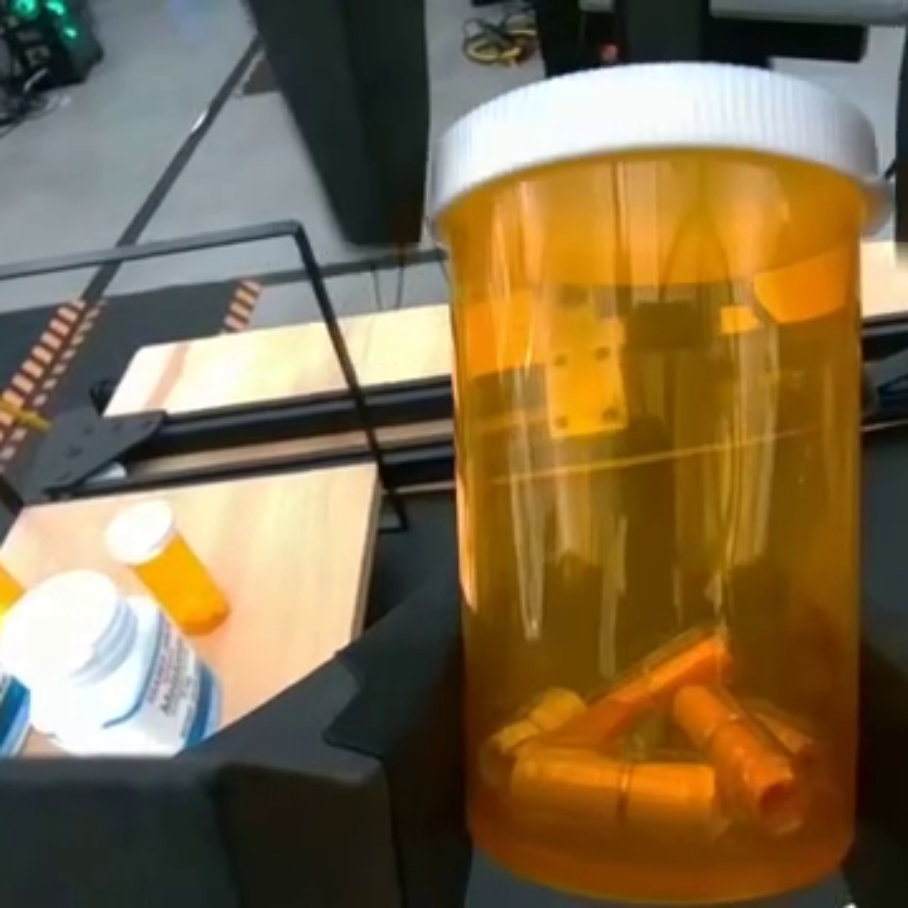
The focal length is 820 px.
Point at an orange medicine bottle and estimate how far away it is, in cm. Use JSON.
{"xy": [657, 505], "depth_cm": 6.6}
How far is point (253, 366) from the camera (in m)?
0.565
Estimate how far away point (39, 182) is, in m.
3.017
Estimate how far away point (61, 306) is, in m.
2.341
